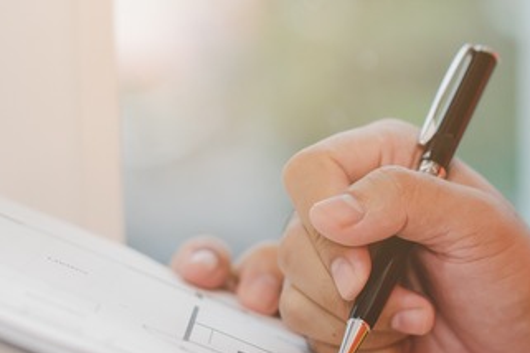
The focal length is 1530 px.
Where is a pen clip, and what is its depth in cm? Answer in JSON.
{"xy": [453, 108], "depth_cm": 62.6}
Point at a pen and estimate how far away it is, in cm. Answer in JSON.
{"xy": [431, 164], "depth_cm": 62.4}
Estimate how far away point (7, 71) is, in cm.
66.0
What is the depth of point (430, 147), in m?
0.63
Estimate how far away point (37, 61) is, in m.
0.67
